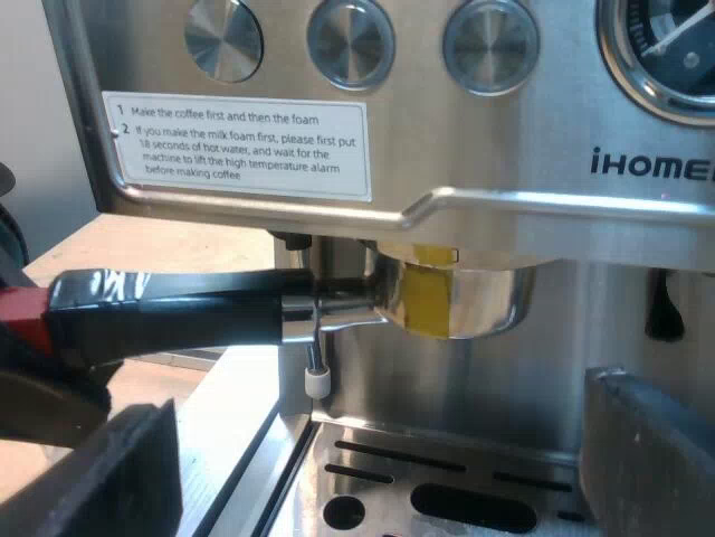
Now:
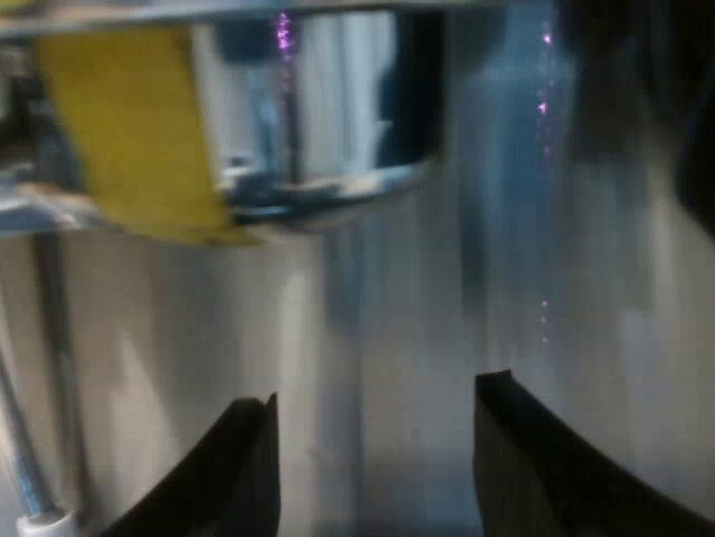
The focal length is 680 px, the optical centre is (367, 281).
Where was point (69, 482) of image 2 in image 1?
[330, 358]
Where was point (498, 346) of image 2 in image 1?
[572, 315]
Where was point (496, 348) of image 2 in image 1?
[570, 316]
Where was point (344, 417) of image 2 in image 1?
[482, 343]
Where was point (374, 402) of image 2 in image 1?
[499, 337]
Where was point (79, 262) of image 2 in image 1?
[353, 251]
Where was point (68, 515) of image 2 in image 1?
[329, 374]
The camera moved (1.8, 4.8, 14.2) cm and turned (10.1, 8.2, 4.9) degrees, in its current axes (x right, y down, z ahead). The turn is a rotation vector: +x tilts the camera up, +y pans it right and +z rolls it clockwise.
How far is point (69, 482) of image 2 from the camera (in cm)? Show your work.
Match in image 1: (330, 358)
Lens distortion: small
With the camera's turn undone = (330, 358) rotated by (-10.1, -8.2, -4.9) degrees = (240, 493)
Shift in x = 240 - 69 = 171 px
Pixels from centre = 240 - 367 = -127 px
Depth = (focal length * move right - pixels from centre * move ahead) / shift = (680 * 1.8 - (-127) * 14.2) / 171 = (1224 - (-1803.4)) / 171 = 3027.4 / 171 = 17.7 cm
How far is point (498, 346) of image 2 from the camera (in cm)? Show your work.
Match in image 1: (572, 315)
Lens distortion: small
With the camera's turn undone = (572, 315) rotated by (-10.1, -8.2, -4.9) degrees = (480, 421)
Shift in y = 421 - 346 = 75 px
Pixels from centre = 421 - 281 = 140 px
Depth = (focal length * move down - pixels from centre * move ahead) / shift = (680 * 4.8 - 140 * 14.2) / 75 = (3264 - 1988) / 75 = 1276 / 75 = 17.0 cm
